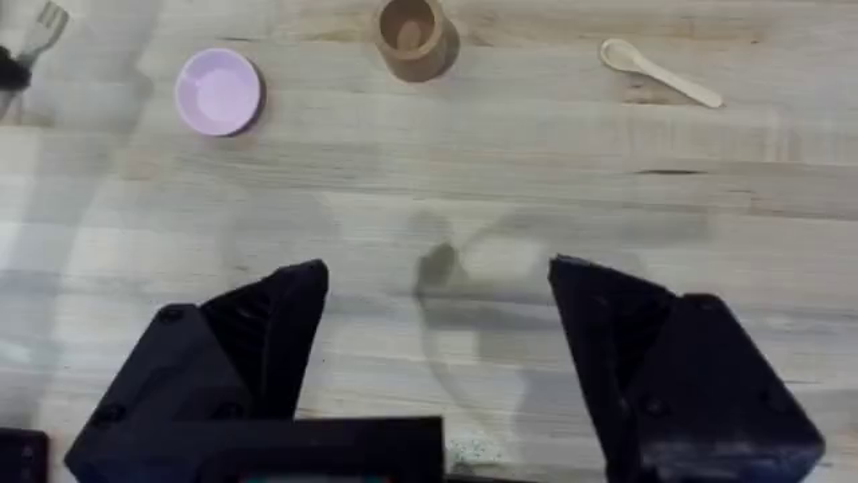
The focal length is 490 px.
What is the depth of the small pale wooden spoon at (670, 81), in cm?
41.3
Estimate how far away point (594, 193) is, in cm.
42.7
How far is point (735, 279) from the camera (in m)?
0.42
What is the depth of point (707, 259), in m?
0.42
